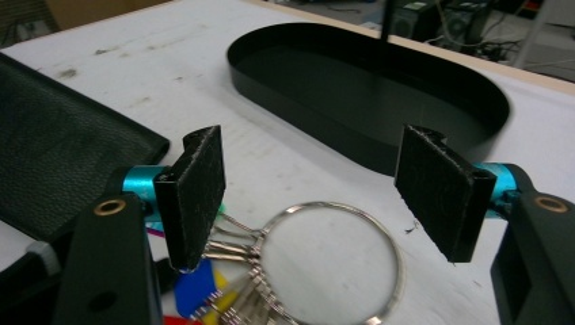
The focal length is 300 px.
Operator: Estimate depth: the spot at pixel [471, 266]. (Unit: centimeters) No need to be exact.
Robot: approx. 17 cm
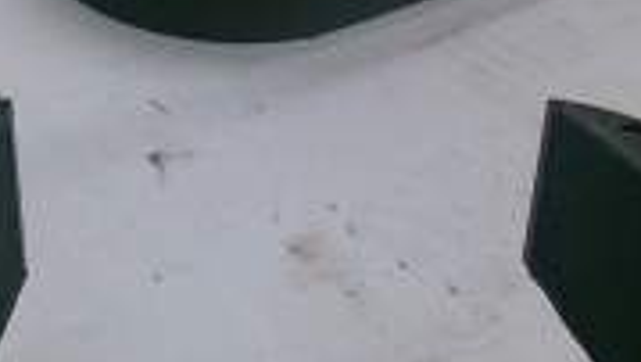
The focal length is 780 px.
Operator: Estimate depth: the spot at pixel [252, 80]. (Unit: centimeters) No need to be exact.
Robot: approx. 26 cm
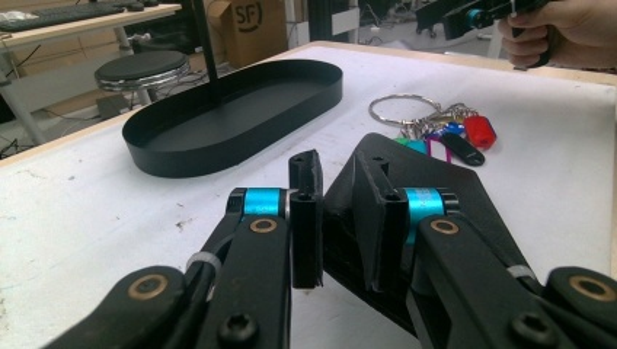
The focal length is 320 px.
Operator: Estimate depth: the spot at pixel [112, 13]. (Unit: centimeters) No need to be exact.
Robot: approx. 135 cm
